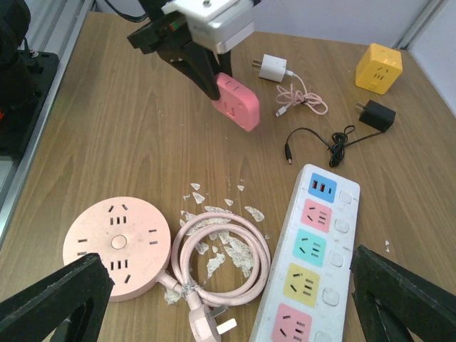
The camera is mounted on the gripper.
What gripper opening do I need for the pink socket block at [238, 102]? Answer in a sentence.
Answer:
The pink socket block at [238, 102] has a width of 0.056 metres.
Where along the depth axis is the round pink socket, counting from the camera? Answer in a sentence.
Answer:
The camera depth at the round pink socket is 0.280 metres.
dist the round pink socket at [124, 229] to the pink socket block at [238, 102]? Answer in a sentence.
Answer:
The vector from the round pink socket at [124, 229] to the pink socket block at [238, 102] has a length of 0.177 metres.
